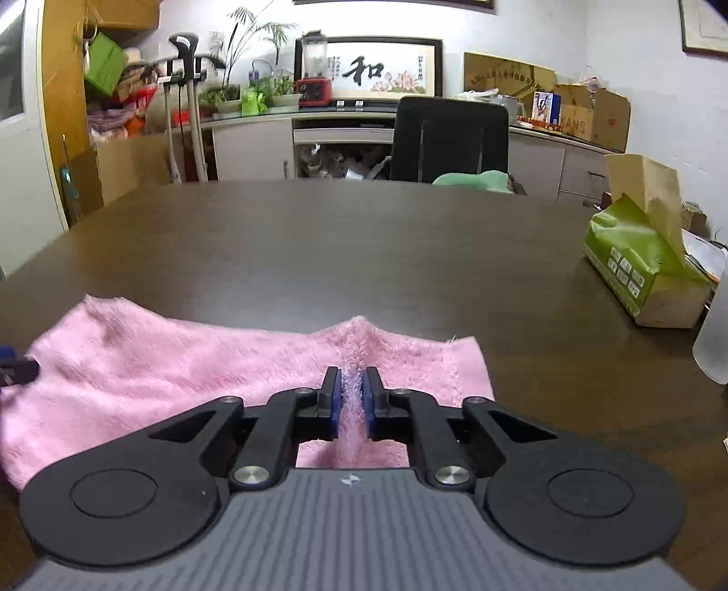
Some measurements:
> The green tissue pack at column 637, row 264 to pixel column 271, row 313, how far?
Just about 12.3 inches.
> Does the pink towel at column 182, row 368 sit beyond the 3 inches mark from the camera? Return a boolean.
true
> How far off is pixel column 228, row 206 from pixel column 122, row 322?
Roughly 11.1 inches.
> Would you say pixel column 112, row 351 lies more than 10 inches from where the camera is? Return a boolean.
false
